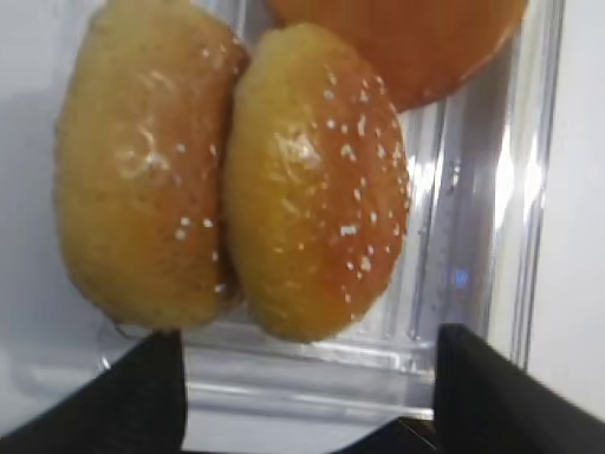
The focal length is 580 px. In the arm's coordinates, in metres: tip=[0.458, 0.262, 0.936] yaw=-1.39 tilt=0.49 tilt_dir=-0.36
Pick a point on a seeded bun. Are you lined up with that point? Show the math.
Seeded bun: at (316, 177)
Spot straight below the gripper: (233, 342)
Error right in the picture: about 0.009 m
Error up in the picture: about 0.049 m
Picture right, in the arm's axes = (cos(yaw), sin(yaw)) = (cos(-1.39), sin(-1.39)) = (0.180, -0.984)
Picture up, in the arm's axes = (-sin(yaw), cos(yaw)) = (0.984, 0.180)
Move = error right * picture right + error up * picture up = 0.009 * (0.180, -0.984) + 0.049 * (0.984, 0.180) = (0.050, 0.000) m
Target = tip + move = (0.458, 0.262) + (0.050, 0.000) = (0.508, 0.262) m
Length of the move = sqrt(0.050^2 + 0.000^2) = 0.050 m
Lined up (within 0.02 m)? 0.050 >= 0.02, so no
